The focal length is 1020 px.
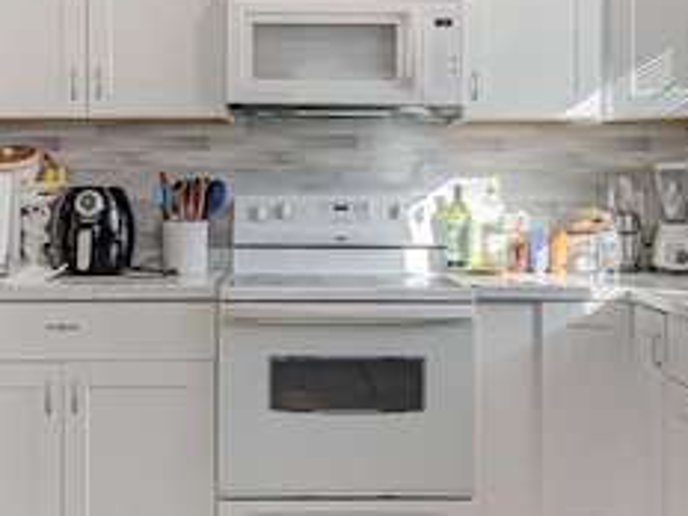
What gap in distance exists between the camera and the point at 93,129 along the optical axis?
11.9ft

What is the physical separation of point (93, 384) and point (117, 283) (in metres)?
0.30

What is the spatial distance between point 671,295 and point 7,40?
2.22 metres

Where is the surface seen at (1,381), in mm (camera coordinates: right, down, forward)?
(-1013, 359, 3032)

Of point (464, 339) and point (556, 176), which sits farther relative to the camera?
point (556, 176)

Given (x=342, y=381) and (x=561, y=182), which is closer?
(x=342, y=381)

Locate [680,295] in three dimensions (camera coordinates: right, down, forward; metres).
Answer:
(0.92, 0.10, 2.82)

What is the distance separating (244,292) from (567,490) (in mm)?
1131

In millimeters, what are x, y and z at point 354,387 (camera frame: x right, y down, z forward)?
(28, 371, 3015)

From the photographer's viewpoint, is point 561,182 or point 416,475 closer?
point 416,475

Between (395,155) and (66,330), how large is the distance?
1316mm

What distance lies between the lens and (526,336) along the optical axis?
309 cm

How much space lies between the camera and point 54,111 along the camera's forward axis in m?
3.34

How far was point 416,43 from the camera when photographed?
3.21 m

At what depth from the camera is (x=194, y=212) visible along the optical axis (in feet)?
11.3

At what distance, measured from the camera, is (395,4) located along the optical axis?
10.6ft

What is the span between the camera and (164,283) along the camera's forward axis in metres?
3.09

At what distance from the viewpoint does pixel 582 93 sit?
11.2 ft

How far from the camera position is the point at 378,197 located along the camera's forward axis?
140 inches

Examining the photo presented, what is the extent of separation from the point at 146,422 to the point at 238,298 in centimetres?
47

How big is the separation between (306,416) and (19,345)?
88 centimetres
